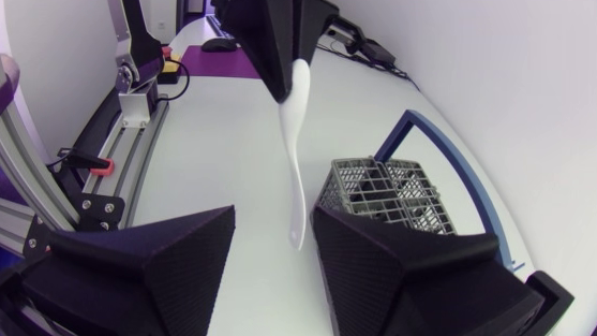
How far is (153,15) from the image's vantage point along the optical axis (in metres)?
1.918

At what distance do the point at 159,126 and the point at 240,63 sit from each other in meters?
0.383

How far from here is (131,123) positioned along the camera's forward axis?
1.182 feet

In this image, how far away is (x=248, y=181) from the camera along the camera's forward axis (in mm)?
395

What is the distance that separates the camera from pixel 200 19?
3.272ft

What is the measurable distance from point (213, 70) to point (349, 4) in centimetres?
126.7

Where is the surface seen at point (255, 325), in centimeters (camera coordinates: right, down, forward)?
(-4.7, 19.2, 24.7)

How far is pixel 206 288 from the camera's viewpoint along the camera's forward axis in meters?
0.076

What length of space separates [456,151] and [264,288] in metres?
0.267

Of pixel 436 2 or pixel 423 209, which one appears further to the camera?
pixel 436 2

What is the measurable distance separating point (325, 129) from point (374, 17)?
101.7 centimetres

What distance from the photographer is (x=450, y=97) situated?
736 mm

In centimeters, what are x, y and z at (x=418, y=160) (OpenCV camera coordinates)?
(29.6, -1.3, 54.9)

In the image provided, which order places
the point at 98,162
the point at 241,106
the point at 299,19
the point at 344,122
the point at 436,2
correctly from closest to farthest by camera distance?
1. the point at 299,19
2. the point at 98,162
3. the point at 241,106
4. the point at 344,122
5. the point at 436,2

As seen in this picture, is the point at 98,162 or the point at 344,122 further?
the point at 344,122

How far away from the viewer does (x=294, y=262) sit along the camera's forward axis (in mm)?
319

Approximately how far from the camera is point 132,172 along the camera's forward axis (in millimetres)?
301

